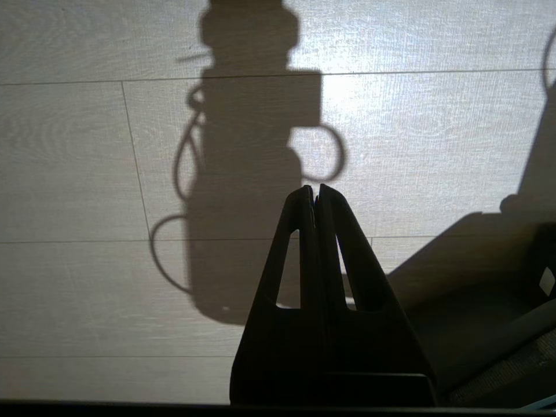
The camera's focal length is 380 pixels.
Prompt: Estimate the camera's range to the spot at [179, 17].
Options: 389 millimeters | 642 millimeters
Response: 389 millimeters

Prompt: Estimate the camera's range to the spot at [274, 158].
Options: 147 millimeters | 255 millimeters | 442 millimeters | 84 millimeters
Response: 442 millimeters

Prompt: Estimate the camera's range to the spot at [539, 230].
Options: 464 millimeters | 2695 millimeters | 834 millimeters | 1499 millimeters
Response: 464 millimeters

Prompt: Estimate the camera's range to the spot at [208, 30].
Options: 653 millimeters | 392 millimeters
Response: 392 millimeters

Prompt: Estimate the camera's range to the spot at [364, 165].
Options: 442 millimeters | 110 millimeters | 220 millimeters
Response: 442 millimeters

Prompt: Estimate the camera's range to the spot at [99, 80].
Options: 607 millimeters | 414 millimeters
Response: 414 millimeters

